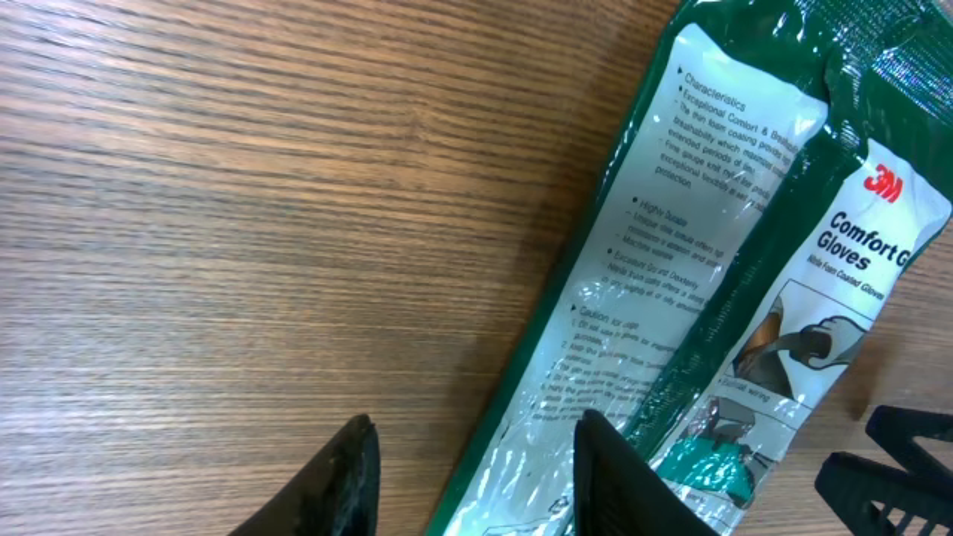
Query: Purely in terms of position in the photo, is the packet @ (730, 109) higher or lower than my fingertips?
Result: higher
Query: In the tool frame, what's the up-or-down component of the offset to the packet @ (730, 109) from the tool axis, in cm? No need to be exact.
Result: 5 centimeters up
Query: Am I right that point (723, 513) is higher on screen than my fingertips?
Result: no
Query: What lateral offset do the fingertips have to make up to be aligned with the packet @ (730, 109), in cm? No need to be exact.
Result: 7 centimeters right
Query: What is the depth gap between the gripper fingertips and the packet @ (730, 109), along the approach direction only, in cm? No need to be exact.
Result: 7 centimeters
